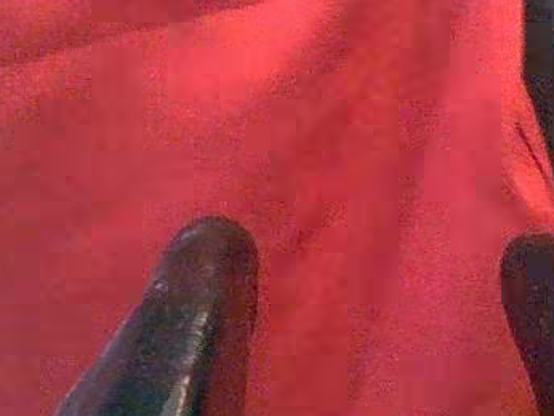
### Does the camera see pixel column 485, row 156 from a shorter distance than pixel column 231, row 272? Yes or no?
no

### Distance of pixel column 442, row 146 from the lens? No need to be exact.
0.14 metres

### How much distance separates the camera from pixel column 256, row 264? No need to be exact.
0.11 metres

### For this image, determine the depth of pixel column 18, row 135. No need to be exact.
0.13 metres

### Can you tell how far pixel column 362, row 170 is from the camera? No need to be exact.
0.14 metres

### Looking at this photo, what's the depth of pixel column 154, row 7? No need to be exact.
0.13 metres

